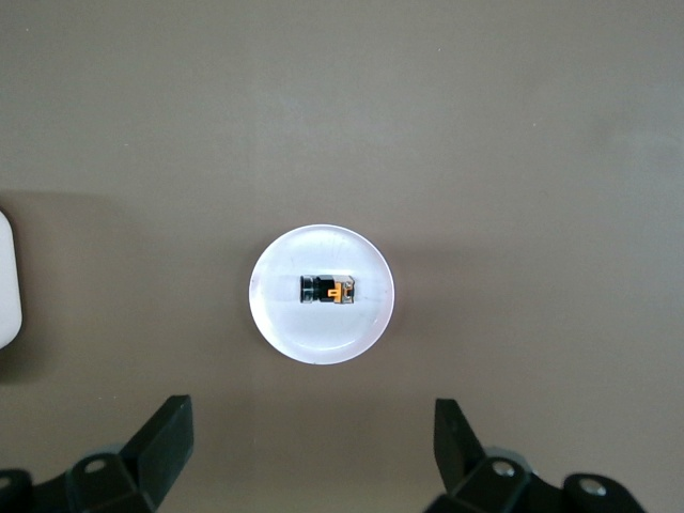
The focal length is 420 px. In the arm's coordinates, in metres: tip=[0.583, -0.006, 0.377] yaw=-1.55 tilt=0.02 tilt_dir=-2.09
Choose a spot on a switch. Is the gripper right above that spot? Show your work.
Switch: at (328, 290)
Spot straight below the gripper: (329, 268)
Offset right in the picture: about -0.002 m
Offset up in the picture: about -0.029 m
Picture right, in the arm's axes = (cos(yaw), sin(yaw)) = (cos(-1.55), sin(-1.55)) = (0.021, -1.000)
Picture up, in the arm's axes = (-sin(yaw), cos(yaw)) = (1.000, 0.021)
Move = offset right * picture right + offset up * picture up = -0.002 * (0.021, -1.000) + (-0.029) * (1.000, 0.021) = (-0.029, 0.001) m
New position = tip + move = (0.583, -0.006) + (-0.029, 0.001) = (0.554, -0.005) m
Distance to move = sqrt((-0.029)^2 + 0.001^2) = 0.029 m
Lined up (within 0.02 m)? 0.029 >= 0.02, so no
